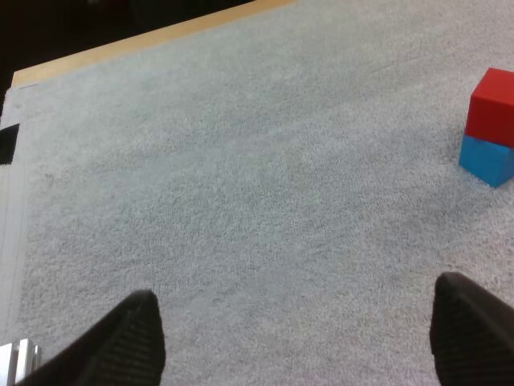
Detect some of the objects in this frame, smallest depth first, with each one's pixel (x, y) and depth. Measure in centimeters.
- red cube: [491, 111], 32.8 cm
- blue cube: [493, 163], 34.8 cm

